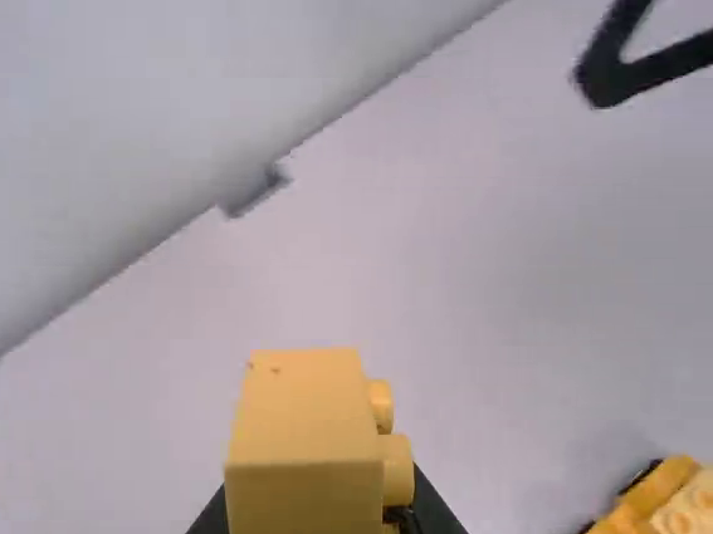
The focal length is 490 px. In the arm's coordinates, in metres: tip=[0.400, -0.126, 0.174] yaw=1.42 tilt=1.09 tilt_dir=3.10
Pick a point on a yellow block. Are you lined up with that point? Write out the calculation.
Yellow block: pixel (304, 464)
Going straight down, the gripper lands at: (323, 481)
Gap right in the picture ≈ 0.006 m, ignoring height (the point only appears left of the landing spot because of the viewpoint)
Gap up in the picture ≈ -0.009 m, ignoring height (the point only appears above the landing spot because of the viewpoint)
Picture right, in the arm's axes = (cos(yaw), sin(yaw)) = (cos(1.42), sin(1.42)) = (0.150, 0.989)
Picture up, in the arm's axes = (-sin(yaw), cos(yaw)) = (-0.989, 0.150)
Move = gap right × picture right + gap up × picture up = 0.006 × (0.150, 0.989) + (-0.009) × (-0.989, 0.150) = (0.010, 0.005) m
Goal = tip + move = (0.400, -0.126) + (0.010, 0.005) = (0.410, -0.121) m
Length of the move = √(0.010² + 0.005²) = 0.011 m
Lined up (within 0.02 m)? 0.011 < 0.02, so yes
